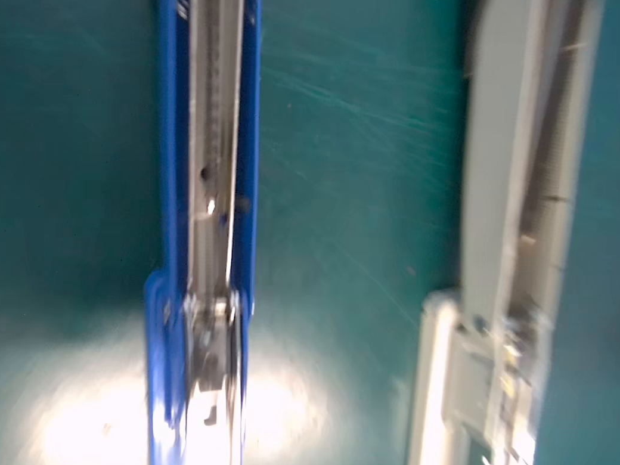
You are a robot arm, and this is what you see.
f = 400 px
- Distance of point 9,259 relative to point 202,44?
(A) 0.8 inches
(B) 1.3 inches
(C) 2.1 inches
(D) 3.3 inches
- D
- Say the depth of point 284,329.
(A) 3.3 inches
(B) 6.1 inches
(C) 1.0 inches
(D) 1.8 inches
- B
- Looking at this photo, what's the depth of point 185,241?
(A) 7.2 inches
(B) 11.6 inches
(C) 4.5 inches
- C
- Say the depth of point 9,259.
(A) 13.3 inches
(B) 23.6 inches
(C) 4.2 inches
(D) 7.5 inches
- C
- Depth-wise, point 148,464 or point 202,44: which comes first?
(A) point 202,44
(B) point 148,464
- A
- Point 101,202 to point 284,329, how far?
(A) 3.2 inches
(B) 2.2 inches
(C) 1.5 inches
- A
